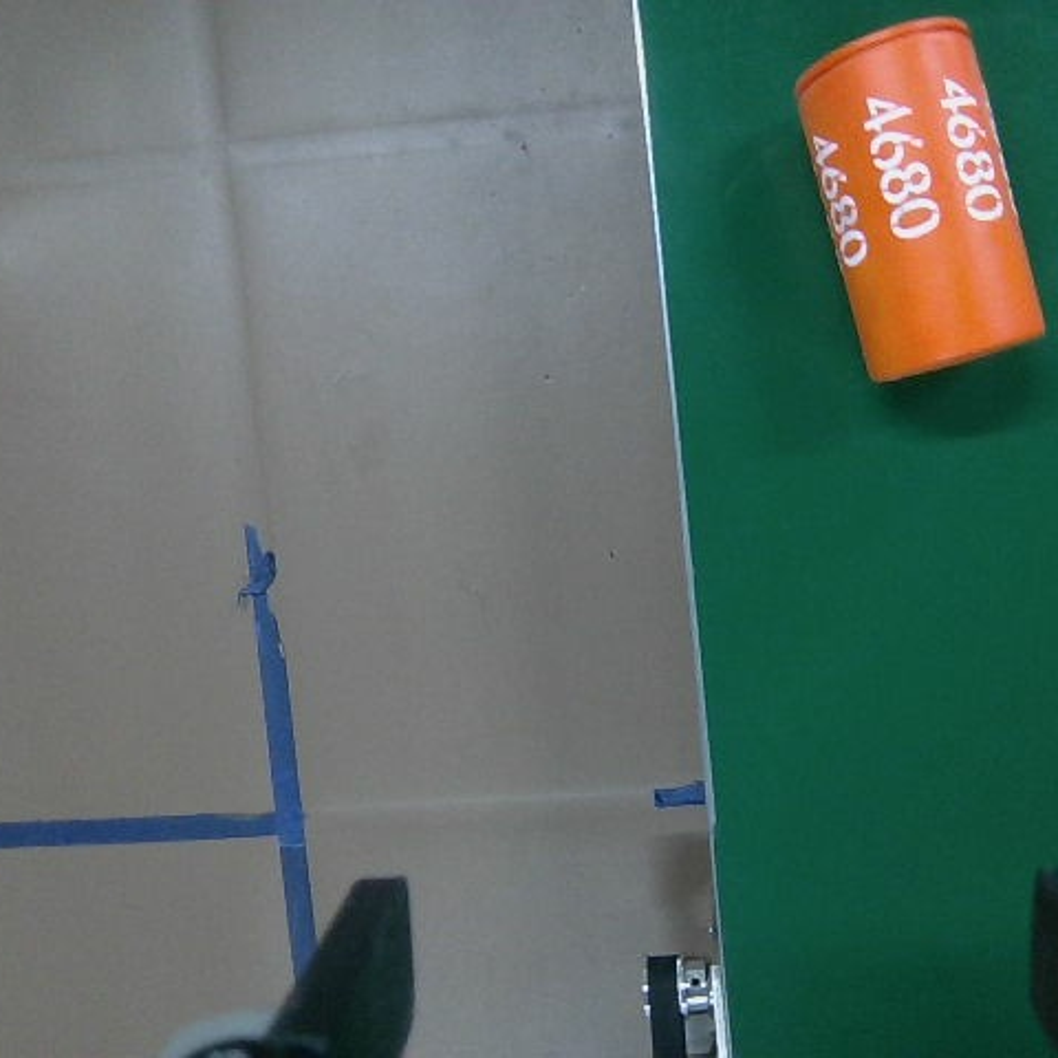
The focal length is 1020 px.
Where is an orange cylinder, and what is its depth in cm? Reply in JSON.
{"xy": [893, 104], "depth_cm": 25.2}
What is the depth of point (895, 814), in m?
0.30
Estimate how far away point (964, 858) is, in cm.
29.7
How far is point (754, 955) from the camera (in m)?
0.30
